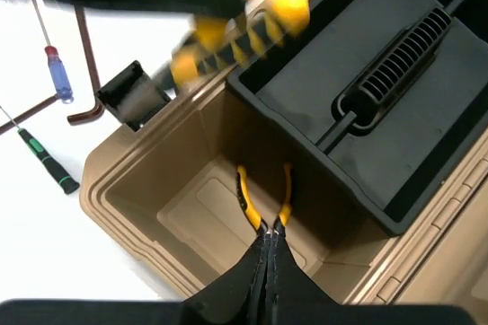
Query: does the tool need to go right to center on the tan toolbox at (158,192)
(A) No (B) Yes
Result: (A)
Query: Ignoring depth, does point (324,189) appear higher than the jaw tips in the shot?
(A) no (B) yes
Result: (B)
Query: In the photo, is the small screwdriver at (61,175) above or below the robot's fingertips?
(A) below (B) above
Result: (B)
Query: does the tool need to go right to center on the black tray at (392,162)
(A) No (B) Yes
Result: (B)
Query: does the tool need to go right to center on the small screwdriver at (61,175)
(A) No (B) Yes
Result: (A)
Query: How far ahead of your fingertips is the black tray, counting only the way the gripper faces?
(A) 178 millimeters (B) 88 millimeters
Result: (A)
